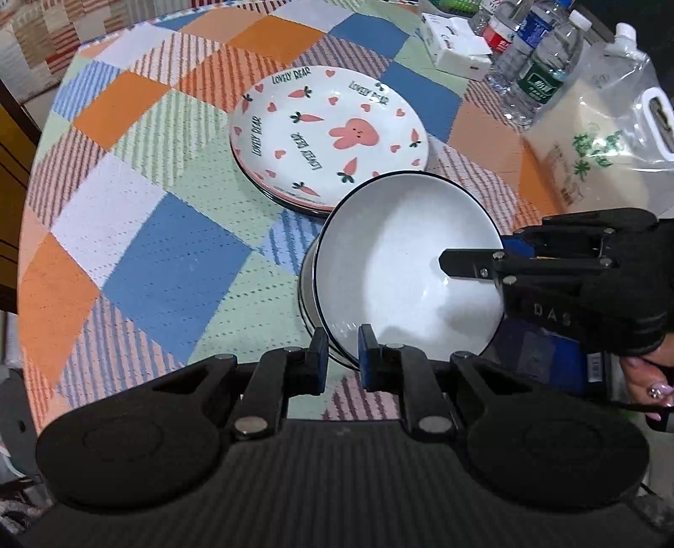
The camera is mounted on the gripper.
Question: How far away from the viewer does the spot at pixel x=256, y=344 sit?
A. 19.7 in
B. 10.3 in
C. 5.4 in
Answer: B. 10.3 in

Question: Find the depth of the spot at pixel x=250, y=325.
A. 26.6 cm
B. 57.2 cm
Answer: A. 26.6 cm

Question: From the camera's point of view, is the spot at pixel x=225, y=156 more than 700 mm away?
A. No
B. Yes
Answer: A. No

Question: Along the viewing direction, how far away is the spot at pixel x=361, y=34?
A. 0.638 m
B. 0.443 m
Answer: B. 0.443 m

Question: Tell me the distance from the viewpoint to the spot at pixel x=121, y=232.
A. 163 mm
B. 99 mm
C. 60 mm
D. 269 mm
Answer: D. 269 mm

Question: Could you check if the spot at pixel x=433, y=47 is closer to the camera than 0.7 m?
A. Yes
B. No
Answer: A. Yes

